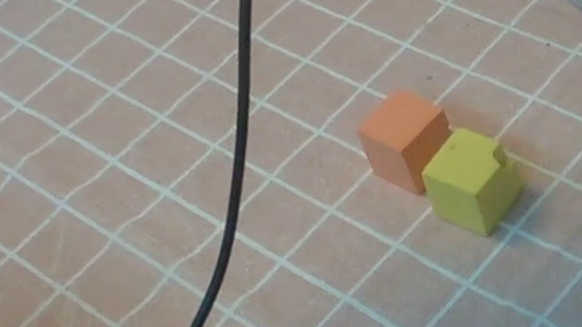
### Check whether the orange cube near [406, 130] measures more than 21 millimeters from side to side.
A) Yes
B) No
A

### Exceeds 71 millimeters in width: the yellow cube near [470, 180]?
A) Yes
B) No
B

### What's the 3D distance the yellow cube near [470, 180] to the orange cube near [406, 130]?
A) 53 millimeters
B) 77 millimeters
A

